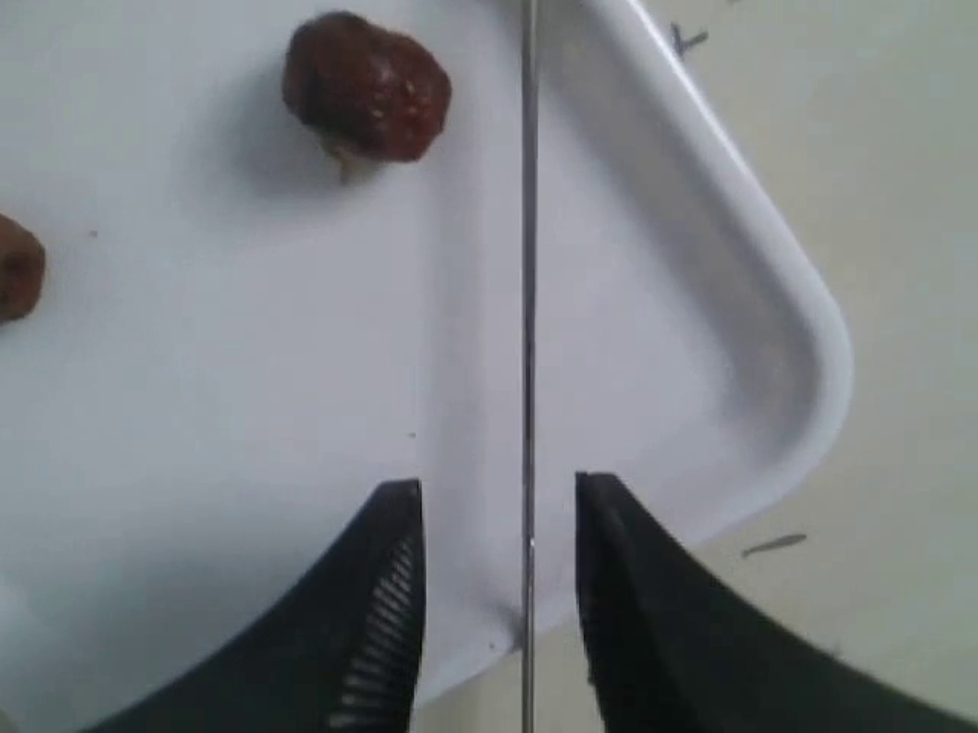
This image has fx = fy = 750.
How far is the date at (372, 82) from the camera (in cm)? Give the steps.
True size ≈ 2.2 cm
Endpoints: (312, 130), (421, 44)
Size in pixels = √((421 - 312)² + (130 - 44)²) = 139 px
Depth = focal length × true size / size in pixels = 750 × 2.2 / 139 = 11.9 cm
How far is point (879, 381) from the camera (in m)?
0.150
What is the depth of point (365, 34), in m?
0.112
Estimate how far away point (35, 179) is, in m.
0.139
